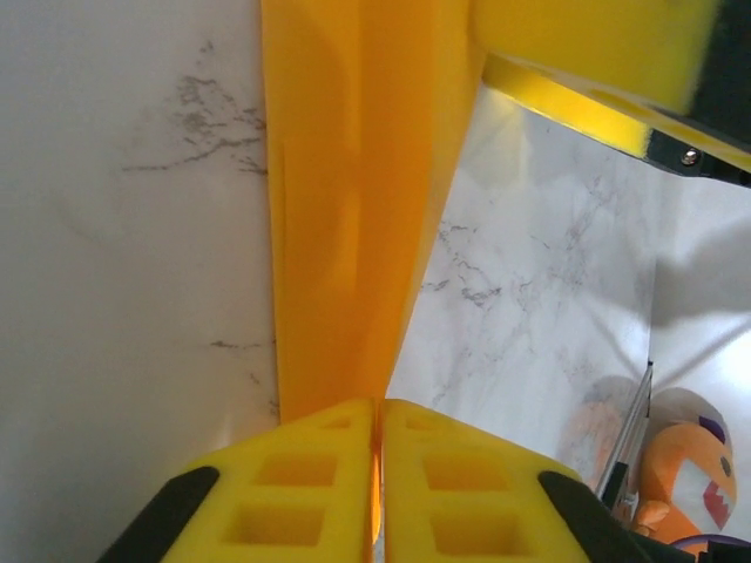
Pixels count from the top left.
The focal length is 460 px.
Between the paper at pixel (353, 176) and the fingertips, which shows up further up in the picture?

The paper at pixel (353, 176) is further up in the picture.

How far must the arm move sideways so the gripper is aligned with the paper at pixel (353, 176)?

Approximately 0.005 m to the left.

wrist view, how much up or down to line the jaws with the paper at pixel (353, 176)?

I'd say 0.046 m up.

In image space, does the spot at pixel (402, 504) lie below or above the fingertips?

In the image, the spot at pixel (402, 504) is below the fingertips.

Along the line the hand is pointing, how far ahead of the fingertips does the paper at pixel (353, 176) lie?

Around 0.019 m to go.

